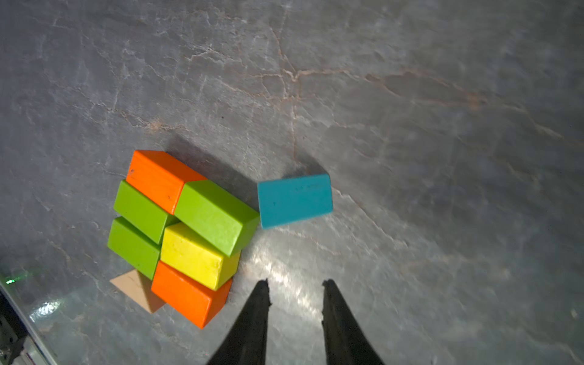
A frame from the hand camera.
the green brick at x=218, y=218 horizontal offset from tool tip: left: 0.058 m
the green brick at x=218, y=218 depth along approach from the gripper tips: 0.063 m
